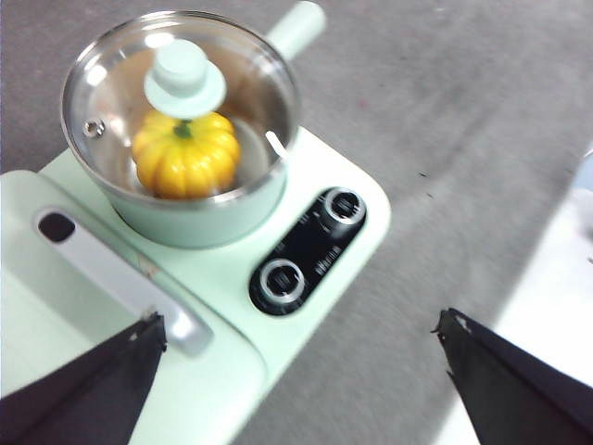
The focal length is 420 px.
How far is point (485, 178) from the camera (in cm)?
46.7
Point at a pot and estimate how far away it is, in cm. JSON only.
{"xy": [106, 106], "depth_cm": 30.9}
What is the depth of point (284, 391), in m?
0.364
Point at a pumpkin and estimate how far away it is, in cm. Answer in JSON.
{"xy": [186, 159], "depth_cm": 29.8}
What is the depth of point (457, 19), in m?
0.551
